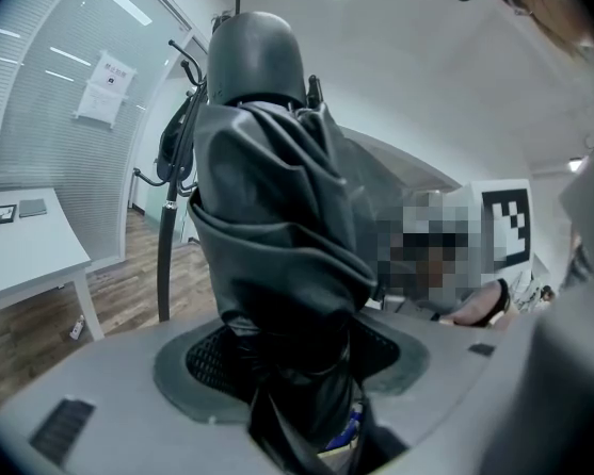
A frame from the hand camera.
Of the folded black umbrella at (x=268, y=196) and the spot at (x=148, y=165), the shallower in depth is the folded black umbrella at (x=268, y=196).
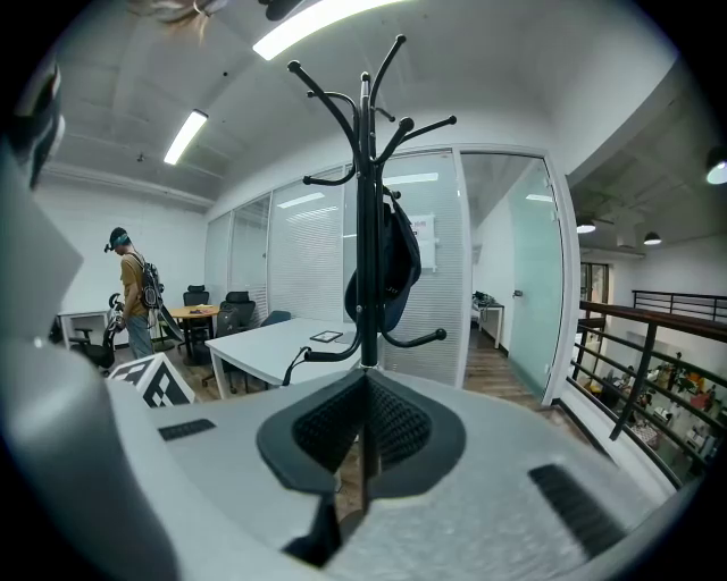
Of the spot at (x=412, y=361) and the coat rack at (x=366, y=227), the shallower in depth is the coat rack at (x=366, y=227).
